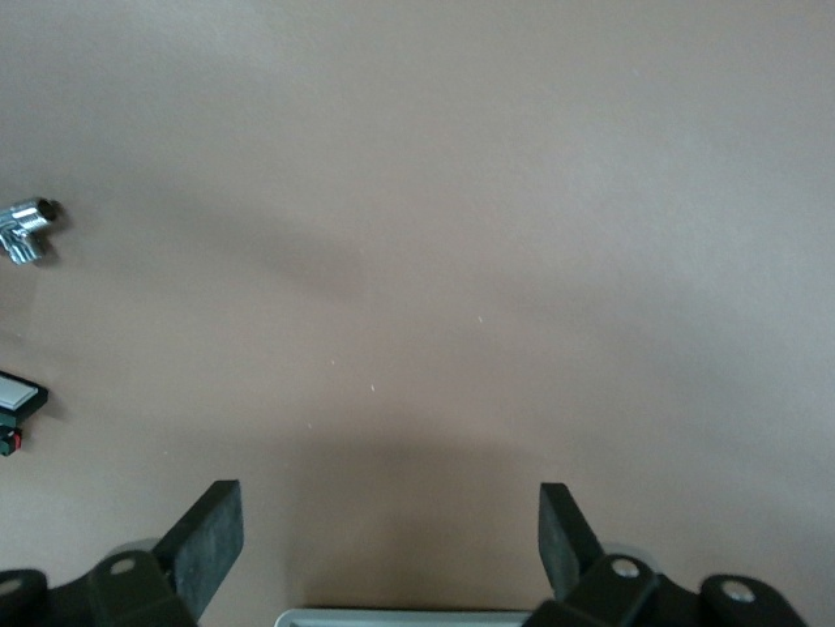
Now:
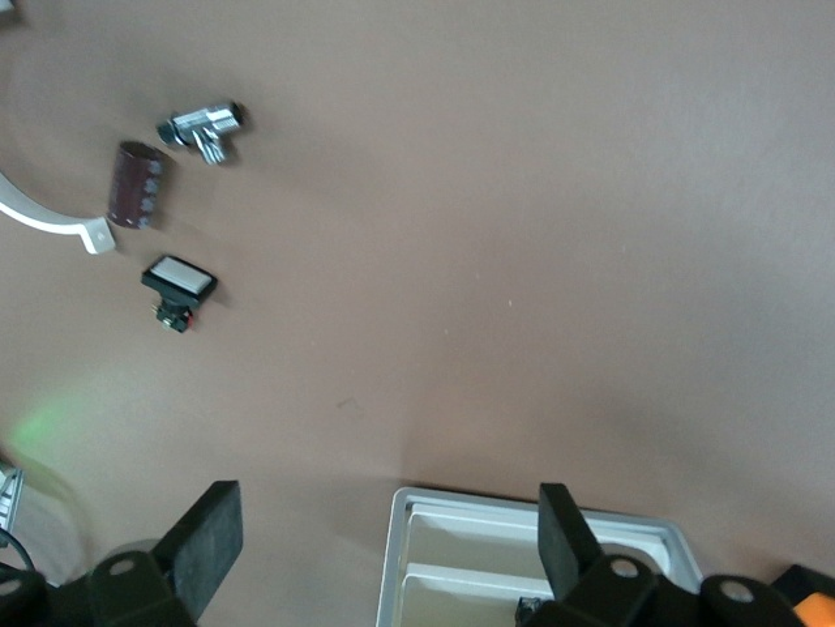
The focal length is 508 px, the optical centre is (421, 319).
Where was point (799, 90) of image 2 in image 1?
[615, 154]
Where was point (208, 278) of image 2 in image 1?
[33, 391]
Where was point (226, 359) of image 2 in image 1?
[67, 481]
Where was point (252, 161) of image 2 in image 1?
[73, 259]
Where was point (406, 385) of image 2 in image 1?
[275, 490]
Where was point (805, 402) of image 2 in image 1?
[698, 464]
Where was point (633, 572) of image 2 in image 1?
on the gripper
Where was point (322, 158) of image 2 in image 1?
[150, 251]
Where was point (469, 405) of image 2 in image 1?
[347, 505]
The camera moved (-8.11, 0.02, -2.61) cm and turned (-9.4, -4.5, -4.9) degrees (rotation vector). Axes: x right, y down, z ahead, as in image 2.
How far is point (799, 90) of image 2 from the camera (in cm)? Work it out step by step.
In image 1: (615, 154)
Lens distortion: small
Corrected for the turn = (615, 154) rotated by (9.4, 4.5, 4.9) degrees = (697, 69)
Shift in x = 697 - 799 = -102 px
Pixels from centre = 697 - 421 = 276 px
Depth = (focal length * move right - pixels from centre * move ahead) / shift = (508 * (-8.11) - 276 * (-2.61)) / (-102) = (-4119.88 - (-720.36)) / (-102) = -3399.52 / (-102) = 33.3 cm
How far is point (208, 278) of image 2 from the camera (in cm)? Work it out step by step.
In image 1: (33, 391)
Lens distortion: small
Corrected for the turn = (33, 391) rotated by (9.4, 4.5, 4.9) degrees = (93, 276)
Shift in x = 93 - 208 = -115 px
Pixels from centre = 93 - 421 = -328 px
Depth = (focal length * move right - pixels from centre * move ahead) / shift = (508 * (-8.11) - (-328) * (-2.61)) / (-115) = (-4119.88 - 856.08) / (-115) = -4975.96 / (-115) = 43.3 cm
